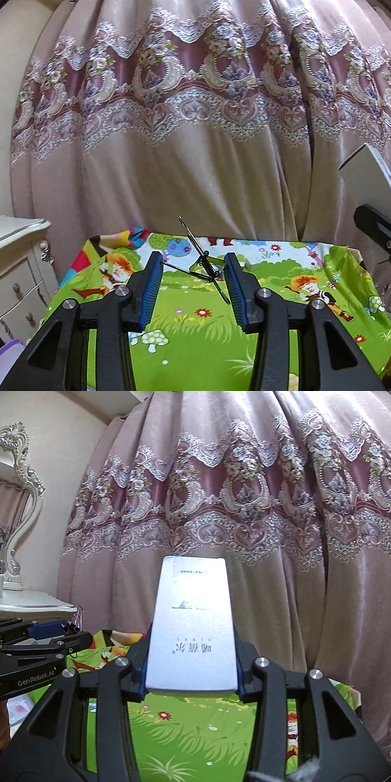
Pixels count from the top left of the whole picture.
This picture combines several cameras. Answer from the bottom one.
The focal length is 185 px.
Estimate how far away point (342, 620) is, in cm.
44.1
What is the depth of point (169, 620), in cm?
9.2
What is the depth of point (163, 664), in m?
0.078
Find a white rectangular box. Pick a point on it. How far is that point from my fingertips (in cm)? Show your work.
Where the fingertips would meet: at (194, 630), depth: about 12.9 cm
White rectangular box: at (191, 628), depth: about 8.9 cm
Ahead = object depth - fingertip depth = 8.9 - 12.9 = -4.0 cm
Right of the fingertips: about -0.1 cm
Down from the fingertips: about -1.2 cm
Straight-line distance = sqrt(ahead^2 + right^2 + down^2) = sqrt((-4.0)^2 + (-0.1)^2 + (-1.2)^2) = 4.2 cm
